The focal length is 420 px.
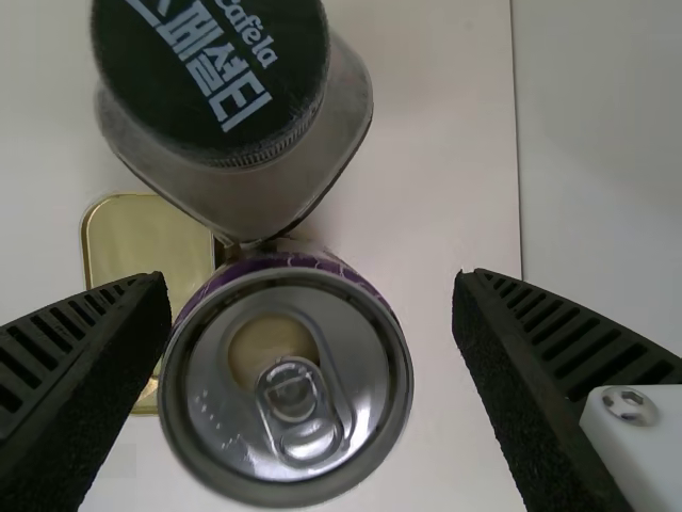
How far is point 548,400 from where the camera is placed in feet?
0.224

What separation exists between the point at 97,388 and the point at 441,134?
0.711 feet

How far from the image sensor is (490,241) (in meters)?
0.254

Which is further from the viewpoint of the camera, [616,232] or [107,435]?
[616,232]

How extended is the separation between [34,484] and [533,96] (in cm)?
26.1

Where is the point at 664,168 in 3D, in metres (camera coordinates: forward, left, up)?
(0.164, -0.127, 0.034)

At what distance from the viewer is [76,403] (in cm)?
7.0

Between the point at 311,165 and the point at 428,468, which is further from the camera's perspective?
the point at 428,468

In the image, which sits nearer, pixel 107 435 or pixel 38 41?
pixel 107 435

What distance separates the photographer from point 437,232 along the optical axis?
249mm

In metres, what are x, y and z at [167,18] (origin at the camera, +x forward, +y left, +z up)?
(0.066, 0.028, 0.038)

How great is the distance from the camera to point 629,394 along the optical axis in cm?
6.4

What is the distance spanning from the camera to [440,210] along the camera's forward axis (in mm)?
248

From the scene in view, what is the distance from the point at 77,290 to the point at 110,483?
113 mm

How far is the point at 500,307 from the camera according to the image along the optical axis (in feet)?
0.308

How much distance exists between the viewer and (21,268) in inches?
8.61

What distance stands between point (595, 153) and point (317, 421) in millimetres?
184

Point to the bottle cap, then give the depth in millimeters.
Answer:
[213,75], 69 millimeters
